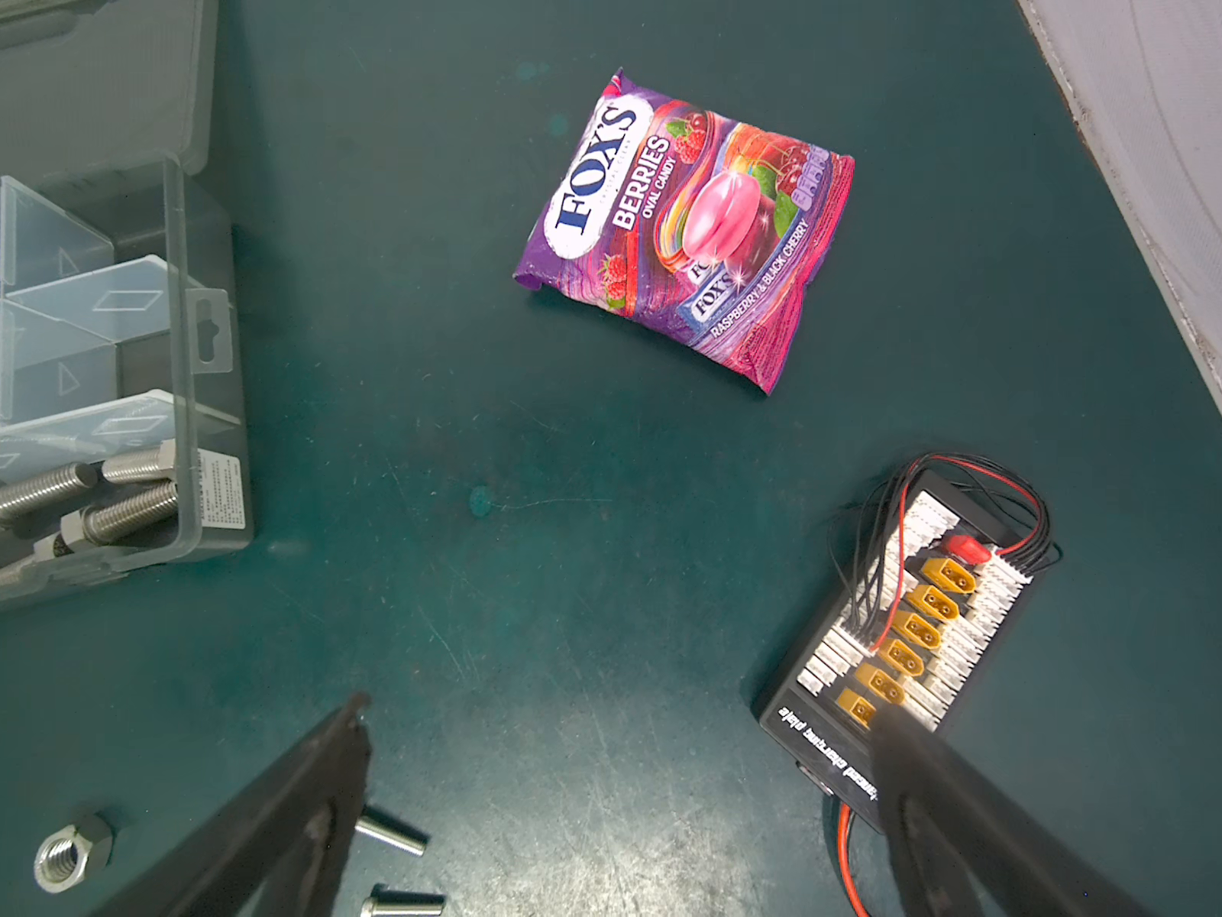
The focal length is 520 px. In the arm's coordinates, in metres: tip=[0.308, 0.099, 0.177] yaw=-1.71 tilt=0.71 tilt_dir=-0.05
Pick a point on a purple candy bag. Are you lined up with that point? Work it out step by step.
Purple candy bag: pixel (686, 230)
Spot straight below the gripper: (637, 640)
Gap right in the picture ≈ 0.029 m
Gap up in the picture ≈ 0.189 m
Picture right, in the arm's axes = (cos(yaw), sin(yaw)) = (cos(-1.71), sin(-1.71)) = (-0.139, -0.990)
Picture up, in the arm's axes = (-sin(yaw), cos(yaw)) = (0.990, -0.139)
Move = gap right × picture right + gap up × picture up = 0.029 × (-0.139, -0.990) + 0.189 × (0.990, -0.139) = (0.183, -0.055) m
Target = tip + move = (0.308, 0.099) + (0.183, -0.055) = (0.491, 0.044) m
Length of the move = √(0.183² + (-0.055)²) = 0.191 m
Lined up (within 0.02 m)? 0.191 ≥ 0.02, so no
